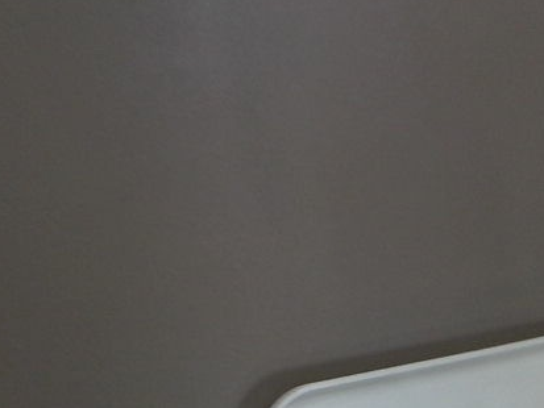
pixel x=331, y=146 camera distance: 331 mm
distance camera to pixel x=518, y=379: 367 mm
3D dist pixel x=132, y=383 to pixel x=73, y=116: 123 mm
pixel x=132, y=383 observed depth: 270 mm
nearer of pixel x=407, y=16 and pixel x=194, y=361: pixel x=194, y=361
